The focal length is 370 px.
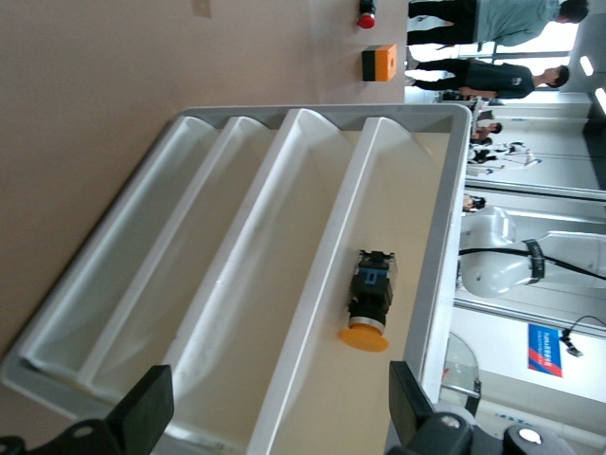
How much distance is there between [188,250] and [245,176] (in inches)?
3.65

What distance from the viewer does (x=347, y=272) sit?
0.276 metres

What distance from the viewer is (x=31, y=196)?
271mm

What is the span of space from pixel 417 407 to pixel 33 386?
0.874 ft

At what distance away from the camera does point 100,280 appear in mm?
312

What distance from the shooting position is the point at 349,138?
0.323m

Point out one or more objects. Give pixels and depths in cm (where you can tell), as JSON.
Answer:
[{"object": "orange-capped button", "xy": [369, 303], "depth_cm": 28.3}, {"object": "uppermost drawer", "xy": [417, 238]}]

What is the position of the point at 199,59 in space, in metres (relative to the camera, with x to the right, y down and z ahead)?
(-0.118, -0.190, 0.403)

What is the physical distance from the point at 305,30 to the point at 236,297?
0.522 meters

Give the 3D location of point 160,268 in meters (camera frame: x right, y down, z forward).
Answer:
(-0.111, 0.028, 0.280)

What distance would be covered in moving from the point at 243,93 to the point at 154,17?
0.508 ft

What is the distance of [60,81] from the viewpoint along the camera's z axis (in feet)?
0.910

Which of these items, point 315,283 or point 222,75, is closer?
point 315,283

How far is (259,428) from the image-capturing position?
0.189 metres

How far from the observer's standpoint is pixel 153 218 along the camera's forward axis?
350 millimetres

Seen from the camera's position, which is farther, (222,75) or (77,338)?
(222,75)

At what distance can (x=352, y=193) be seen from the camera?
0.837 ft

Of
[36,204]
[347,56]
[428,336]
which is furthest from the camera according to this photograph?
[347,56]
